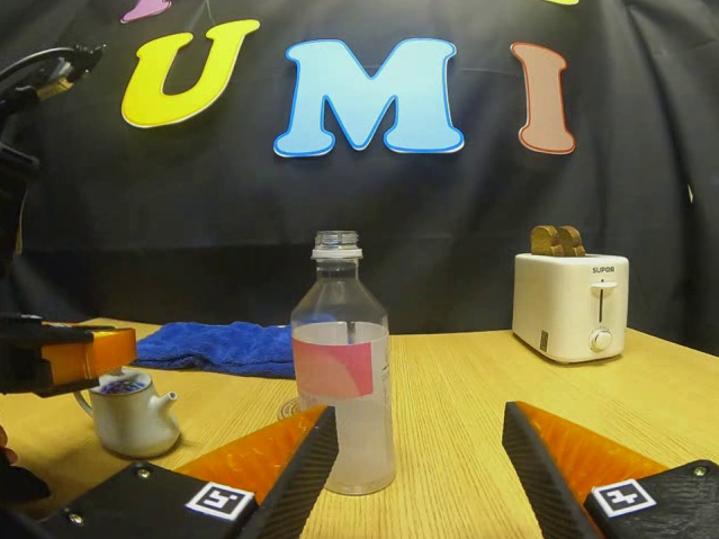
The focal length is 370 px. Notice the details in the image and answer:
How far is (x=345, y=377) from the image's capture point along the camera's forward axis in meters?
0.184

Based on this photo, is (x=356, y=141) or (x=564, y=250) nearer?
(x=564, y=250)

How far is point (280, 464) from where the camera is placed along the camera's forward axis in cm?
9.8

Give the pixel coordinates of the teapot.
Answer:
(131,412)

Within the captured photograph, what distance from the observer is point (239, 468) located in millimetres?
92

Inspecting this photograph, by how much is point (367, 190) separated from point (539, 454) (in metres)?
0.611

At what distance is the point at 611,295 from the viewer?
1.207 feet

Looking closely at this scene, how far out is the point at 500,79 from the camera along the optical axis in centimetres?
60.6

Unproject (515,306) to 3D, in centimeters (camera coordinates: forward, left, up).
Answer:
(58.5, -27.1, -7.6)

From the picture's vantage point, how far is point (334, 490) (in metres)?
0.195

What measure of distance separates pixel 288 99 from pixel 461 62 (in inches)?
14.59

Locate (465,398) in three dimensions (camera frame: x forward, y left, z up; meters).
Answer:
(0.352, -0.108, -0.159)

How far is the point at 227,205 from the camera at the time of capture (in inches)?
27.29

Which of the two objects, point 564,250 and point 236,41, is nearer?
point 564,250

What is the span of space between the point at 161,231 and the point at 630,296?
1.008m

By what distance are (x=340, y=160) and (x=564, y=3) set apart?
0.773 m

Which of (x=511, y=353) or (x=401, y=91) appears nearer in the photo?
(x=511, y=353)

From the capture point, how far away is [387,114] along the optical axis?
2.085ft
